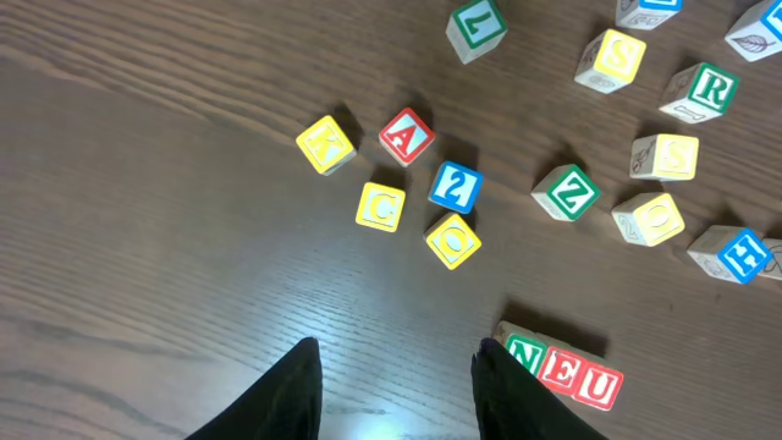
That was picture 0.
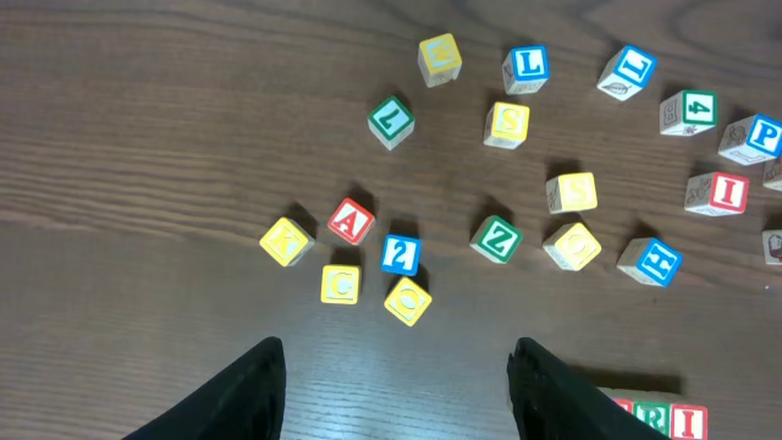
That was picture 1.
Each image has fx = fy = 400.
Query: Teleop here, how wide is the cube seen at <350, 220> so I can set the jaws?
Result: 3.2 centimetres
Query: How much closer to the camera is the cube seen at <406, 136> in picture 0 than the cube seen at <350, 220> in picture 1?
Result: 5.3 centimetres
